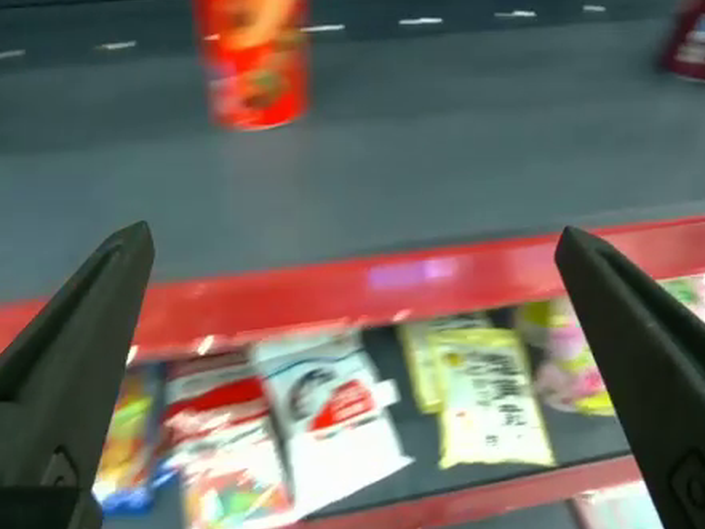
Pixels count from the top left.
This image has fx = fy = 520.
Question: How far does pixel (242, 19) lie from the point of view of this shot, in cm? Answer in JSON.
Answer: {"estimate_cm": 33.6}

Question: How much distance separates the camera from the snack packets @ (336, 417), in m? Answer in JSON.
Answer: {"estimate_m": 0.637}

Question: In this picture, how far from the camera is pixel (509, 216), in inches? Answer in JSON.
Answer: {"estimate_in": 12.7}

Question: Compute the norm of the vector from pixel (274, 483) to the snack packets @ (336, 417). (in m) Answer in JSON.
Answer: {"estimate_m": 0.104}

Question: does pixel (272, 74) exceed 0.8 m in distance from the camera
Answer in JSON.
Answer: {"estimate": false}

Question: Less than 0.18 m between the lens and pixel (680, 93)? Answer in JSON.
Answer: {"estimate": false}

